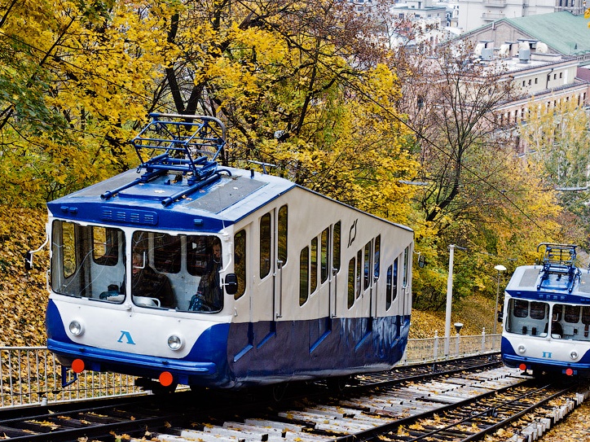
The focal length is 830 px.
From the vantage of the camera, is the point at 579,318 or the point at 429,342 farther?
the point at 429,342

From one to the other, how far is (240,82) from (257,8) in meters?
4.81

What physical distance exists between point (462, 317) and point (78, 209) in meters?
40.4

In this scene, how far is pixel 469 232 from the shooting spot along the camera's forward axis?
4569 cm

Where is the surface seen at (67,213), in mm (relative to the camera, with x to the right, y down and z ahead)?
(-2933, -93, 10849)

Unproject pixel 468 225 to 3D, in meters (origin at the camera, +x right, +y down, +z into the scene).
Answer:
(9.50, 0.27, 45.29)

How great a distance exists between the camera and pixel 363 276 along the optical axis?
1514cm

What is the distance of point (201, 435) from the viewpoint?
9981 mm

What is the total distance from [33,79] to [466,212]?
3135cm

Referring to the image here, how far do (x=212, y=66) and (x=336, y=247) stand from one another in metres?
10.0

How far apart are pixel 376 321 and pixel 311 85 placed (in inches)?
483

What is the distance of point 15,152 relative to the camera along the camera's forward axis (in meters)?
21.5

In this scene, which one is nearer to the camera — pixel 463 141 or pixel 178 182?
pixel 178 182

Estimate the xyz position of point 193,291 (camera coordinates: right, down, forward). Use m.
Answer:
(-1.25, 0.87, 10.34)

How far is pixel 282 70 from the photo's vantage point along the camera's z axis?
2730cm

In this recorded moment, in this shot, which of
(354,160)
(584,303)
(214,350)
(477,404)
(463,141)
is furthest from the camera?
(463,141)

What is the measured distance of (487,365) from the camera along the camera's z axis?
100 ft

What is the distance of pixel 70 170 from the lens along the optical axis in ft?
65.0

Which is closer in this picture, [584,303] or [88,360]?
[88,360]

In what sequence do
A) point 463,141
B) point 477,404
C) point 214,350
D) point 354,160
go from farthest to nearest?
point 463,141 > point 354,160 > point 477,404 > point 214,350

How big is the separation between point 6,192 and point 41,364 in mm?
5923

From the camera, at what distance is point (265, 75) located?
25510mm

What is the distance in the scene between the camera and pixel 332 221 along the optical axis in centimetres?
1325
